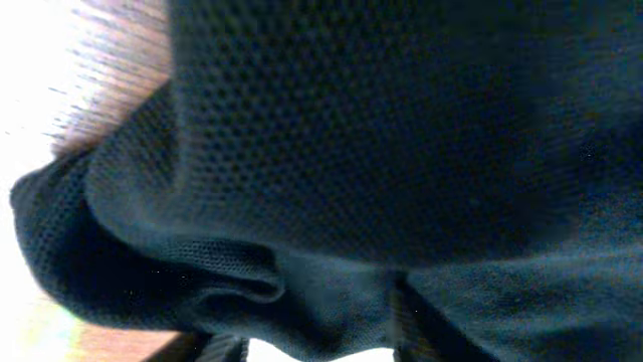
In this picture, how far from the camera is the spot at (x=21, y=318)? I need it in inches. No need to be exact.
roughly 4 in
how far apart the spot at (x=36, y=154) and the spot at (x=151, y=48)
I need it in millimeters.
roughly 34 mm
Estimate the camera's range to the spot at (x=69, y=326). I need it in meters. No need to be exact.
roughly 0.11 m
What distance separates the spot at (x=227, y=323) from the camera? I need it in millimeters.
roughly 74 mm
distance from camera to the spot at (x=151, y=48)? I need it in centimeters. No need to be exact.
roughly 5 cm
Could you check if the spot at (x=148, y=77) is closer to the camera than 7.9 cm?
yes
